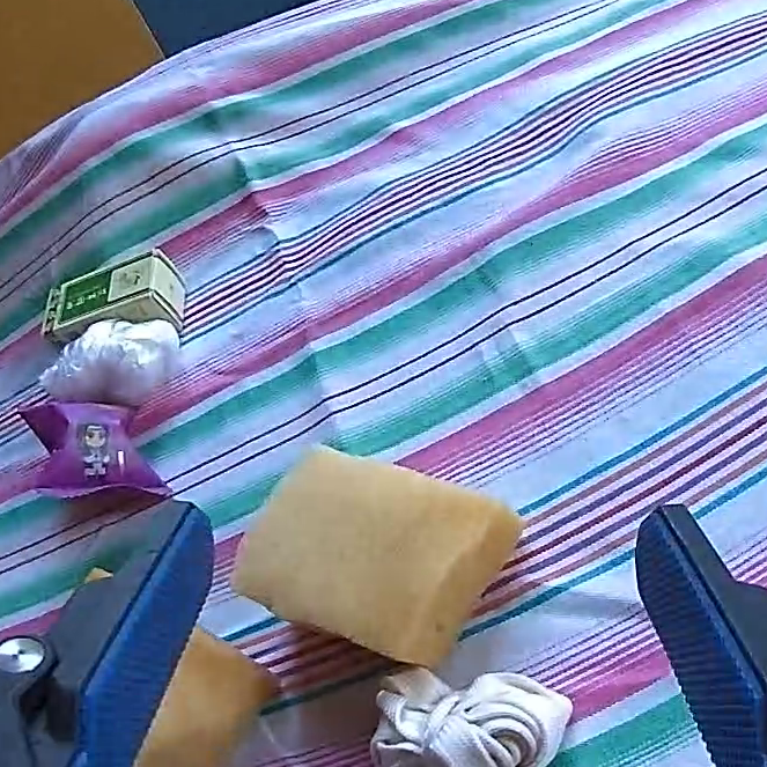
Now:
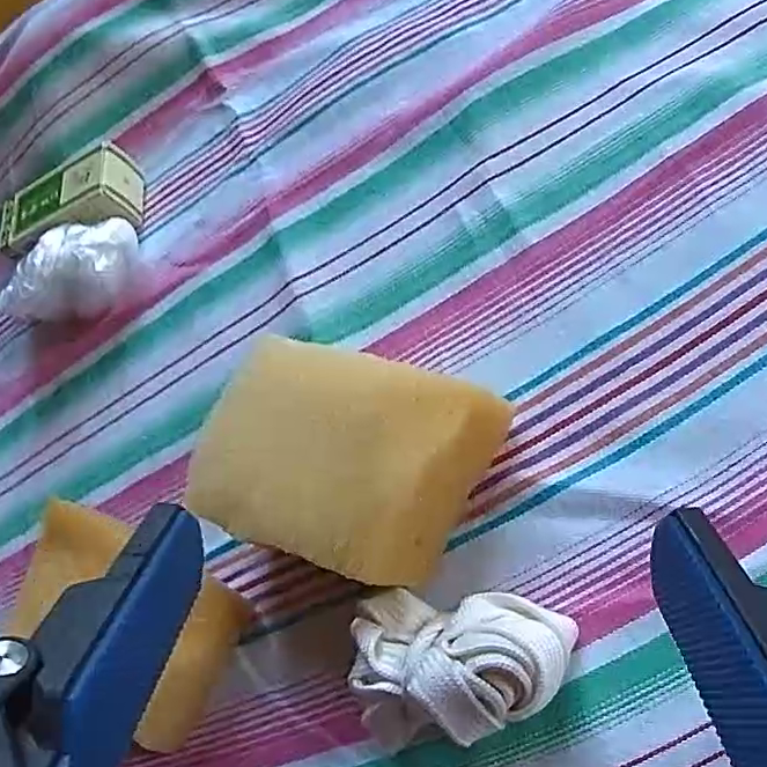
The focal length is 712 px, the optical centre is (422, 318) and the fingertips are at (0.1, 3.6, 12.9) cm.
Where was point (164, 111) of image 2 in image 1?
[208, 226]
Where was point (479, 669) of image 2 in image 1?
[493, 731]
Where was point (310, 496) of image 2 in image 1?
[349, 583]
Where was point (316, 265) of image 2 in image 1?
[349, 387]
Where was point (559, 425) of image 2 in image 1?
[561, 537]
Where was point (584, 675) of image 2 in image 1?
[576, 745]
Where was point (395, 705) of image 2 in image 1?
[413, 764]
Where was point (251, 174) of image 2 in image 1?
[290, 297]
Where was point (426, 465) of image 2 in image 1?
[451, 563]
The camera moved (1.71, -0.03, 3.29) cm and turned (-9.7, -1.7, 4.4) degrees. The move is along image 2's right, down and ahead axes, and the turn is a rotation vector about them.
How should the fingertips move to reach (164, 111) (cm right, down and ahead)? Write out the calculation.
Same point in image 1: (208, 226)
Lens distortion: too large to triangulate
Estimated depth ≈ 32.2 cm
Right of the camera ≈ -12.6 cm
Down from the camera ≈ -10.1 cm
Offset = (right, down, depth) - fingertips = (-12.6, -10.1, 32.2) - (0.1, 3.6, 12.9) = (-12.7, -13.7, 19.3) cm
Is that point where the fingertips would close? no
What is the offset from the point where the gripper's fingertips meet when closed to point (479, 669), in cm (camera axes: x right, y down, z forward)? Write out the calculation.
Same point in image 1: (493, 731)
Lens distortion: too large to triangulate
Estimated depth ≈ 13.5 cm
Right of the camera ≈ 1.2 cm
Down from the camera ≈ 7.3 cm
Offset = (right, down, depth) - fingertips = (1.2, 7.3, 13.5) - (0.1, 3.6, 12.9) = (1.1, 3.7, 0.6) cm
Is that point where the fingertips would close? no
